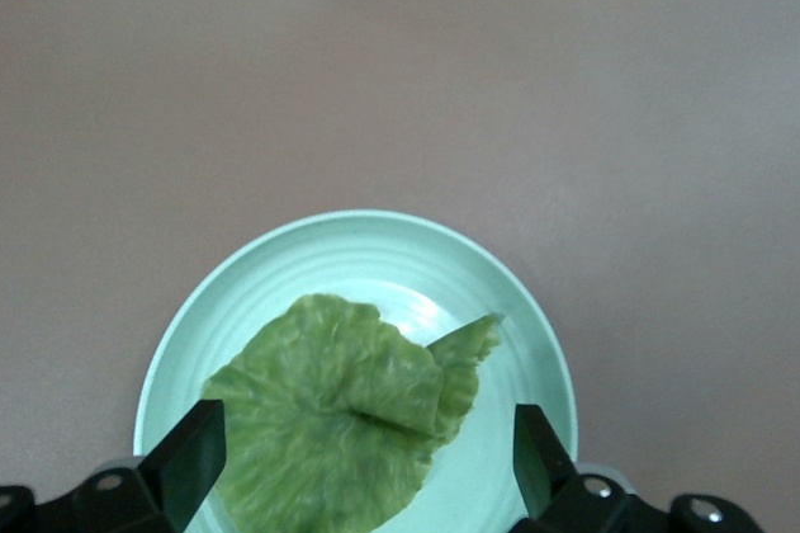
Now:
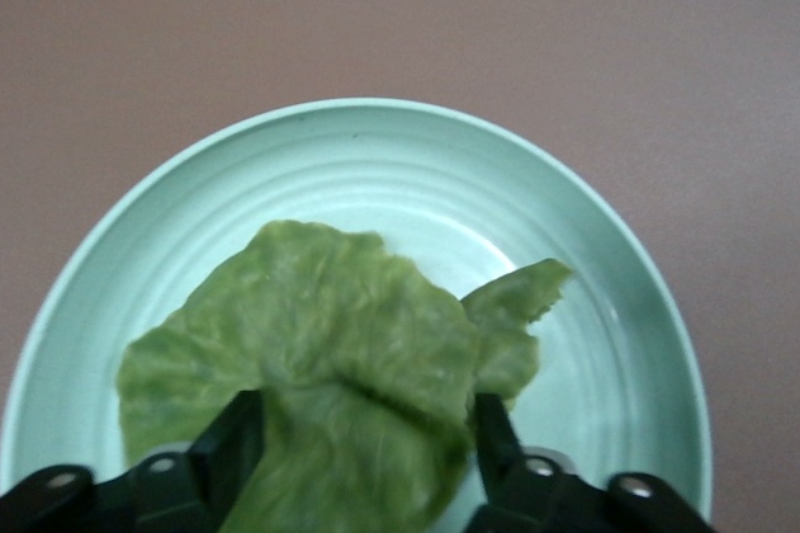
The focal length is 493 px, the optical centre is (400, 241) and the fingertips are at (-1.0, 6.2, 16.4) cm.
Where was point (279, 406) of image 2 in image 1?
[306, 425]
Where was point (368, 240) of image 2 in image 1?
[368, 311]
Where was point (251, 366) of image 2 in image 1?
[289, 396]
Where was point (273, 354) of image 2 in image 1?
[304, 390]
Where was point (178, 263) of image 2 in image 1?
[230, 322]
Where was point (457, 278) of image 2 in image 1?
[422, 331]
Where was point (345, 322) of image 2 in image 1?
[353, 369]
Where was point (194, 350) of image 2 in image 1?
[250, 383]
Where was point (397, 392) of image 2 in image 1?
[389, 417]
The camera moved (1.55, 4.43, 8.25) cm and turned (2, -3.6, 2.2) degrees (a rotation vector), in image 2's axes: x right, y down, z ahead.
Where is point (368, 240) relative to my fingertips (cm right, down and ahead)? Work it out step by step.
Match in image 1: (368, 311)
Lens distortion: small
With the camera's turn undone = (368, 311) rotated by (-2, 3.6, -2.2) degrees = (402, 329)
Parallax in y = 329 - 240 = 89 px
Pixels from centre = 329 - 241 = 88 px
Depth = (focal length * move down - pixels from centre * move ahead) / parallax = (493 * 4.43 - 88 * 8.25) / 89 = (2183.99 - 726) / 89 = 1457.99 / 89 = 16.4 cm
Right of the camera = (x - centre x) * depth / focal length = (368 - 400) * 16.4 / 493 = -1.1 cm
Down from the camera = (y - centre y) * depth / focal length = (240 - 241) * 16.4 / 493 = 0.0 cm
From the fingertips = (right, down, depth) - fingertips = (-1.1, 0.0, 16.4) - (-1.0, 6.2, 16.4) = (-0.1, -6.2, 0.0) cm
If I closed now, would that point be between the fingertips? no
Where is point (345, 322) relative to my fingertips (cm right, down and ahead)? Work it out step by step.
Match in image 1: (353, 369)
Lens distortion: small
With the camera's turn undone = (353, 369) rotated by (-2, 3.6, -2.2) degrees = (389, 388)
Parallax in y = 388 - 322 = 66 px
Pixels from centre = 388 - 241 = 147 px
Depth = (focal length * move down - pixels from centre * move ahead) / parallax = (493 * 4.43 - 147 * 8.25) / 66 = (2183.99 - 1212.75) / 66 = 971.24 / 66 = 14.7 cm
Right of the camera = (x - centre x) * depth / focal length = (345 - 400) * 14.7 / 493 = -1.6 cm
Down from the camera = (y - centre y) * depth / focal length = (322 - 241) * 14.7 / 493 = 2.4 cm
From the fingertips = (right, down, depth) - fingertips = (-1.6, 2.4, 14.7) - (-1.0, 6.2, 16.4) = (-0.6, -3.8, -1.7) cm
If I closed now, would that point be between the fingertips? no
